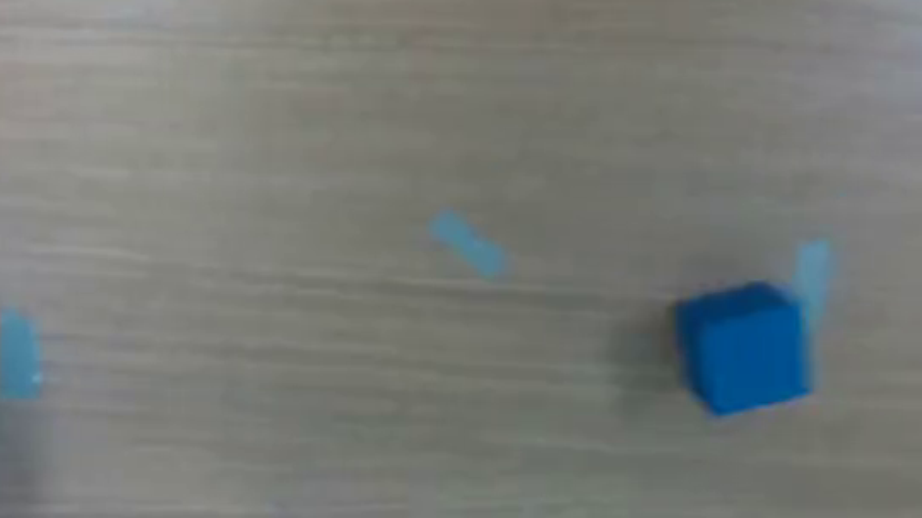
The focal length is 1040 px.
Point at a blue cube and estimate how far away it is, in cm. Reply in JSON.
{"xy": [741, 335], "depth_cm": 26.2}
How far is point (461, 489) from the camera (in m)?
0.30
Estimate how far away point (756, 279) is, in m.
0.28
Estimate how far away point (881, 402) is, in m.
0.29
